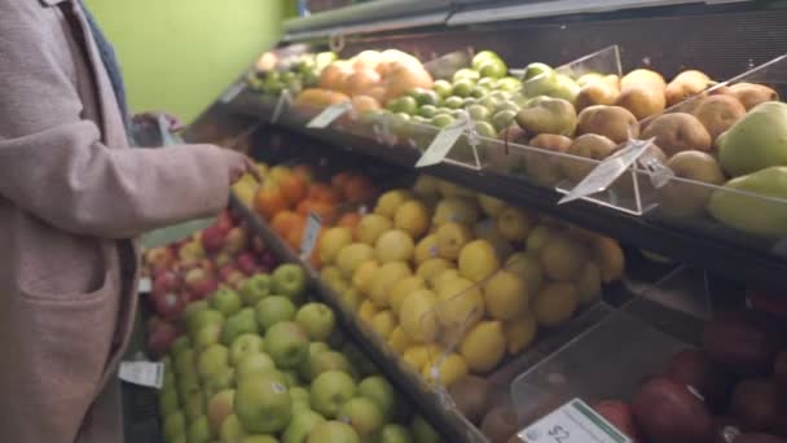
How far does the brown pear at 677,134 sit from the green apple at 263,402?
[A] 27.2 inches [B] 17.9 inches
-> A
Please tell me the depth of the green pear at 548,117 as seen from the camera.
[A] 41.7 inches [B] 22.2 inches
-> A
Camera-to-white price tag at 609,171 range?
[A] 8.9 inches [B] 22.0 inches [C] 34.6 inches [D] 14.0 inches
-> C
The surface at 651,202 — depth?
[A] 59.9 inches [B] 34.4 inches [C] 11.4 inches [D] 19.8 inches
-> B
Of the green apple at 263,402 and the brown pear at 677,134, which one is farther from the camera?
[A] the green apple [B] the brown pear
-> A
